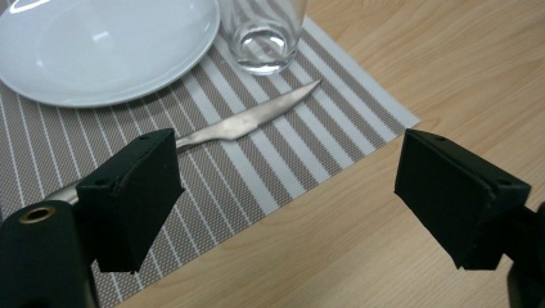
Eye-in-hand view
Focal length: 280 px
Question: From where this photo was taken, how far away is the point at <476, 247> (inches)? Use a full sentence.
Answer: The camera is separated from the point at <476, 247> by 2.8 inches.

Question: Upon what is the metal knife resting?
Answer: On the striped placemat.

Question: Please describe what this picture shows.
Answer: A robotic gripper with two black fingers is positioned above a wooden table holding a striped placemat, a plate, a glass and a knife.

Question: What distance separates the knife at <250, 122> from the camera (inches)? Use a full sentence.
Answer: Along the camera's viewing axis, the knife at <250, 122> is 8.9 inches out.

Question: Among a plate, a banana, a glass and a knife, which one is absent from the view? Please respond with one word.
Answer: Banana

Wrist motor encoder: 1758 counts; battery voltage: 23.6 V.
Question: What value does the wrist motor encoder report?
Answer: The wrist motor encoder reports 1758 counts.

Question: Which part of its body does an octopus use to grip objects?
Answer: The suckers on its arms.

